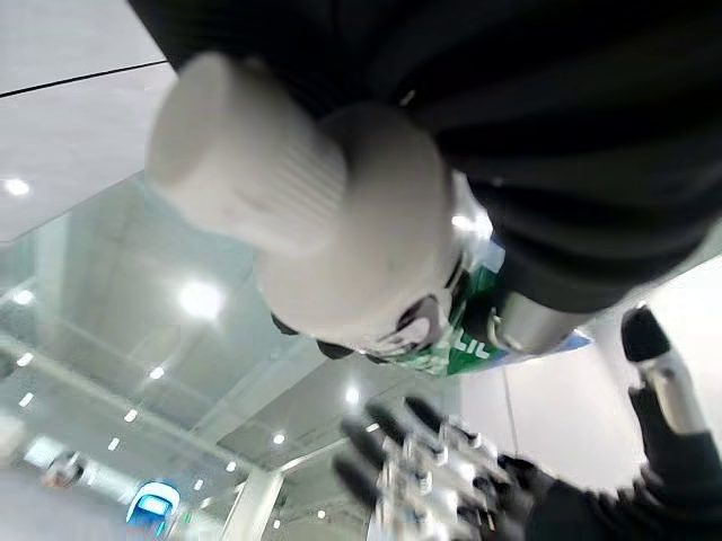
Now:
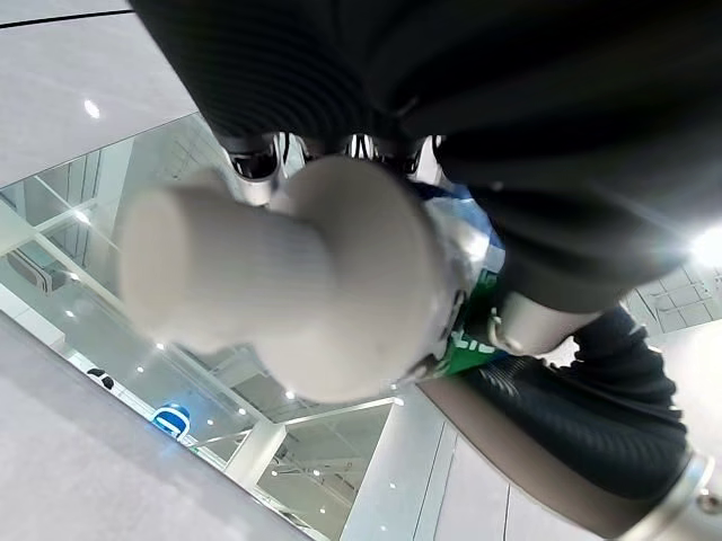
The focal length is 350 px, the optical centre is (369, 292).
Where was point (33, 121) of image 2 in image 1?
out of view
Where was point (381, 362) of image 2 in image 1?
moved
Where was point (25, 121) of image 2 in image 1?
out of view
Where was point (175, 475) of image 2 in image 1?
out of view
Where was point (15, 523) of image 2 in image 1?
out of view
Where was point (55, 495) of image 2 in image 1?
out of view
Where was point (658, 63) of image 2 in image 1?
on the gripper
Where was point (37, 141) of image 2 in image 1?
out of view
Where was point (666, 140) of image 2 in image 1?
on the gripper
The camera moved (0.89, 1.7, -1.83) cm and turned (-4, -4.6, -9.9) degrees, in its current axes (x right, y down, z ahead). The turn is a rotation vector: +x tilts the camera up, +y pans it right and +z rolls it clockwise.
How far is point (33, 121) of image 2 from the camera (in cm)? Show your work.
Same point in image 1: out of view, so can't triangulate
Depth ~ 43.5 cm
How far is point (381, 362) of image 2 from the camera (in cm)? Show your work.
Same point in image 1: it moved, so can't triangulate
Depth ~ 7.3 cm
